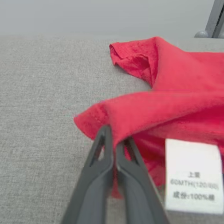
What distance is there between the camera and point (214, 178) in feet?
0.31

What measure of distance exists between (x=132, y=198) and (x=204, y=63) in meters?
0.18

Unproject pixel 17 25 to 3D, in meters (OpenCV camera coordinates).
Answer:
(-0.270, -0.249, 0.628)

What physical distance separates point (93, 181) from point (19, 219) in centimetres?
9.4

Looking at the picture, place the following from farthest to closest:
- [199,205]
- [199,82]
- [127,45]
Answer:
1. [127,45]
2. [199,82]
3. [199,205]

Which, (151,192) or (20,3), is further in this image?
(20,3)

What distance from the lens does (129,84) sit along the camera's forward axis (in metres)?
0.23

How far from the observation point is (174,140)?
104 millimetres

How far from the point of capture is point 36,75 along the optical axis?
248 mm

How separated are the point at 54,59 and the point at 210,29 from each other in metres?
0.53

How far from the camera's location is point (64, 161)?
0.16 m

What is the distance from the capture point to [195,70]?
0.19 m

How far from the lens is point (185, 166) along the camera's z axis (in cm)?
9.6

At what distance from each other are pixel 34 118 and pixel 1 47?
17.0 centimetres

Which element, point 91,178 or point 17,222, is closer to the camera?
point 91,178

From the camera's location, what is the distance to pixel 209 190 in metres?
0.09

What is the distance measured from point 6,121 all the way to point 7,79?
0.07 metres

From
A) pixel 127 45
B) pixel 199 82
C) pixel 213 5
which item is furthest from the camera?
pixel 213 5

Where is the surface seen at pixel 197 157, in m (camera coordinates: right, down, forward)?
(0.039, 0.021, 0.098)

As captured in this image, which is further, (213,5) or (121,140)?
(213,5)

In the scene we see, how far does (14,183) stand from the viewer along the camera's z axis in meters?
0.15

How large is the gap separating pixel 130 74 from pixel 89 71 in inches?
1.86

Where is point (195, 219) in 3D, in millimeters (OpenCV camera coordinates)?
(53, 68, 132)
